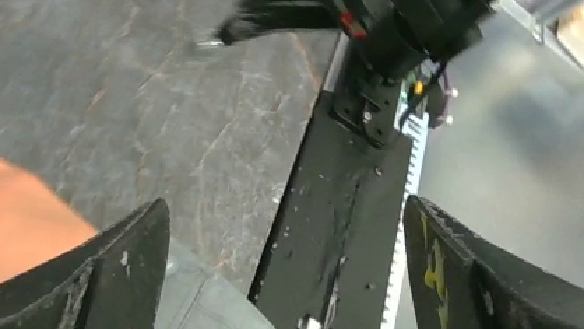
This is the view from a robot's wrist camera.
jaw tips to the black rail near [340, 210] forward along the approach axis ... 0.180 m
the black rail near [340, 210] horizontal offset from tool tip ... 0.044 m right
